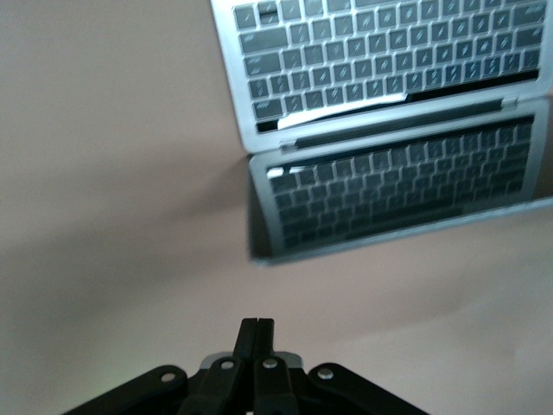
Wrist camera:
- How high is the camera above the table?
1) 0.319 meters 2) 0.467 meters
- 1
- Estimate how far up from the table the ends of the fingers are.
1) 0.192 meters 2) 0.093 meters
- 1
